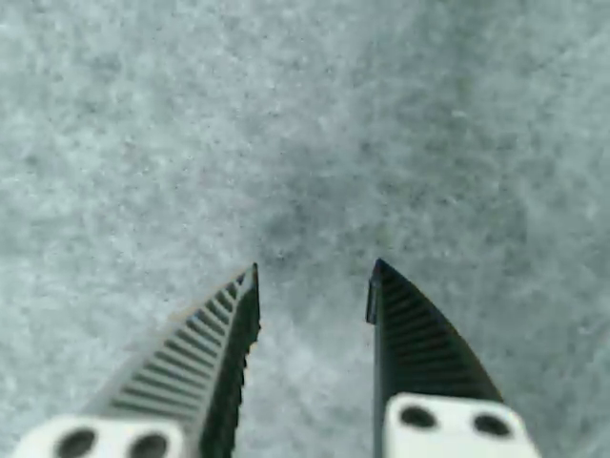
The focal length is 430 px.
Prompt: What's the camera depth reading for the spot at pixel (507, 112)?
Response: Somewhere near 13.8 centimetres.

Prompt: between the spot at pixel (498, 254) and the spot at pixel (172, 334) which is further from camera
Response: It would be the spot at pixel (498, 254).

Prompt: Estimate how far from the lens the spot at pixel (598, 385) is.
Response: 15.5 centimetres or so.

Prompt: How far off is the spot at pixel (213, 144) from whoever took this picture?
Response: Roughly 13.3 centimetres from the viewpoint.

Prompt: What distance is there between the spot at pixel (172, 334) and the spot at pixel (73, 373)?
Response: Roughly 7.1 centimetres in a straight line.

Prompt: Estimate the camera's range to the spot at pixel (319, 193).
Response: It's roughly 13.8 centimetres from the lens.

Prompt: Using depth, how far is the spot at pixel (319, 193) from the spot at pixel (213, 144)?
Response: My estimate is 3.6 centimetres.

Prompt: Range to the spot at pixel (73, 373)?
Response: It's 14.4 centimetres away.

